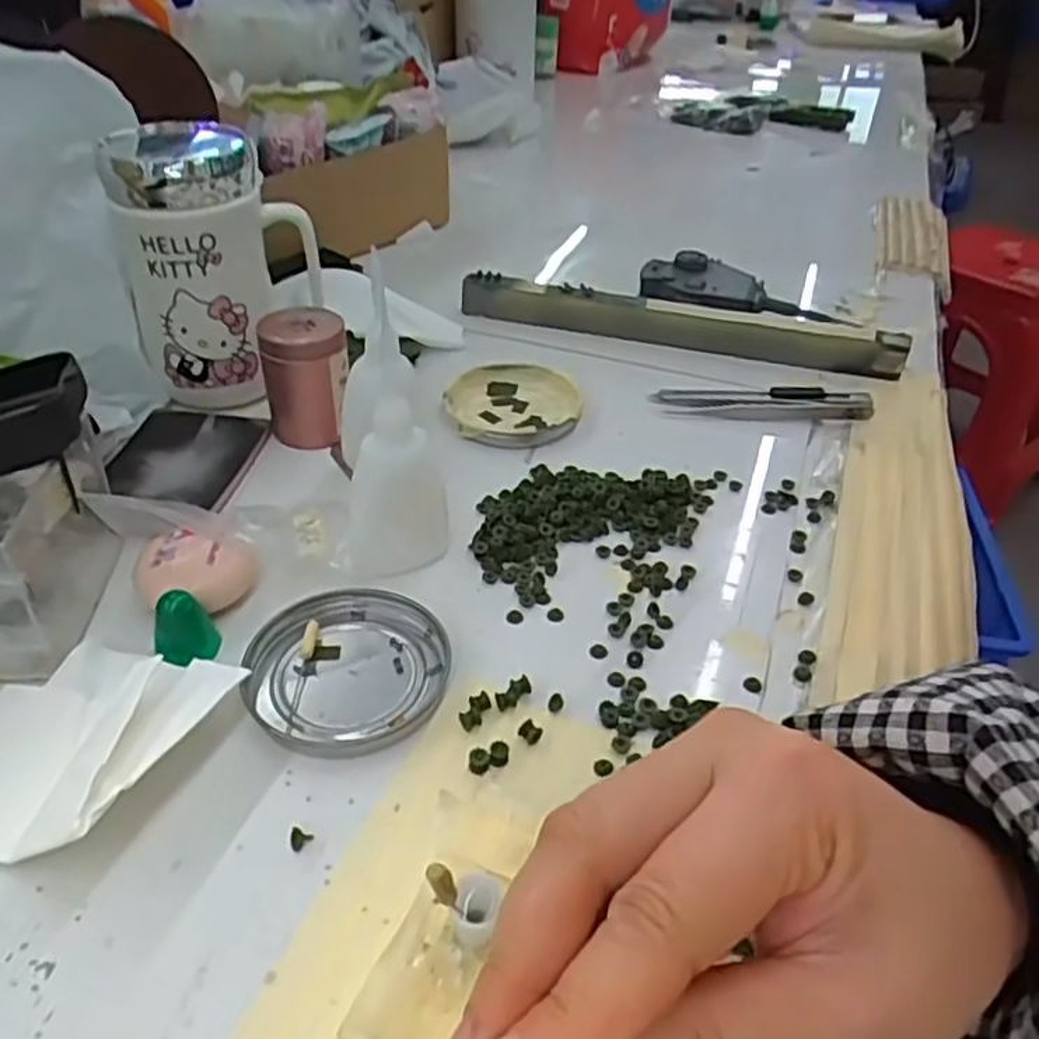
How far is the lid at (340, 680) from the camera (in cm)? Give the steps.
Endpoints: (240, 663), (450, 663)
Physical size: about 8.4 cm
Size in pixels = 450 - 240 = 210 px
Focal length: about 830 px
Depth = focal length * physical size / size in pixels = 830 * 8.4 / 210 = 33.2 cm
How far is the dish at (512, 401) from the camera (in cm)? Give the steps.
Endpoints: (442, 403), (582, 403)
Physical size: about 8.2 cm
Size in pixels = 582 - 442 = 140 px
Depth = focal length * physical size / size in pixels = 830 * 8.2 / 140 = 48.6 cm
